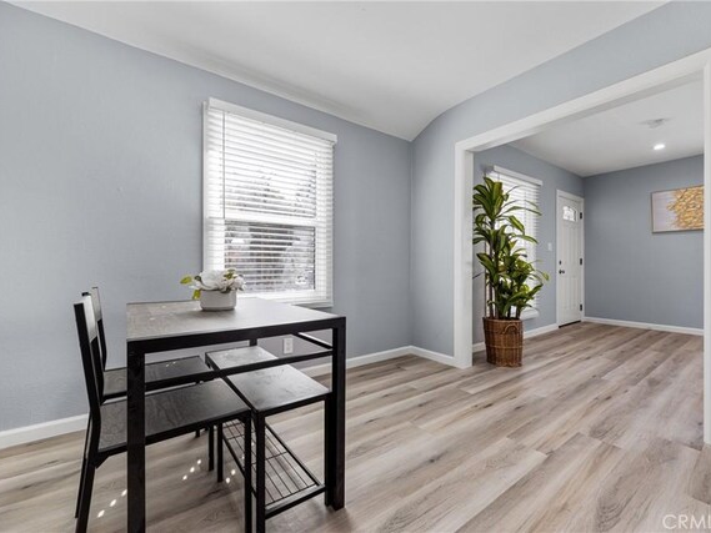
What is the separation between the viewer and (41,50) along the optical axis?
1973 millimetres

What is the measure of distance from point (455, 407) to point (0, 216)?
2.99 meters

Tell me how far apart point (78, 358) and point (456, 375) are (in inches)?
111

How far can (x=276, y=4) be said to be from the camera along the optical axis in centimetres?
201

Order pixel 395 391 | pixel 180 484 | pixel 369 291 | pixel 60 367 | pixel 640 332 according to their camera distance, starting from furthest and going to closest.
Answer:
pixel 640 332
pixel 369 291
pixel 395 391
pixel 60 367
pixel 180 484

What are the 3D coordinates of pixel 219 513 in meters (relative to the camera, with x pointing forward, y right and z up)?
(1.37, -0.56, -1.02)

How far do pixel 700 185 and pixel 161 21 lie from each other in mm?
6630

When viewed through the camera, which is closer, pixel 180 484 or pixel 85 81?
pixel 180 484

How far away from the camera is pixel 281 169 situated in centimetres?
278

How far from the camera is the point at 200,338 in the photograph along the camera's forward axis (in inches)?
44.4

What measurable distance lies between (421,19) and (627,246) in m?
5.29

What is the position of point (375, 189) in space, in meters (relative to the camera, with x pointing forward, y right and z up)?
(3.43, 0.22, 0.81)

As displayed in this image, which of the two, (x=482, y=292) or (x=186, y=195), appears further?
(x=482, y=292)

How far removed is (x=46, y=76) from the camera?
6.52ft

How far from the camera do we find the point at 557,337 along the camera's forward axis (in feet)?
14.7

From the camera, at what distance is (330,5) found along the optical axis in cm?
203

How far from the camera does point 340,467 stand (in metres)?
1.37

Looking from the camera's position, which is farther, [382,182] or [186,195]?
[382,182]

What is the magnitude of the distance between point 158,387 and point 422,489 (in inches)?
47.1

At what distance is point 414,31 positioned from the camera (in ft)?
7.36

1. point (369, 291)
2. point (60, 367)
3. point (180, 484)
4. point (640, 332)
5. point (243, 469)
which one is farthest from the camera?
point (640, 332)

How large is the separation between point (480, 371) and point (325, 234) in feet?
6.46

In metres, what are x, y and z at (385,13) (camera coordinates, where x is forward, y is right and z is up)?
(2.09, 0.19, 1.61)
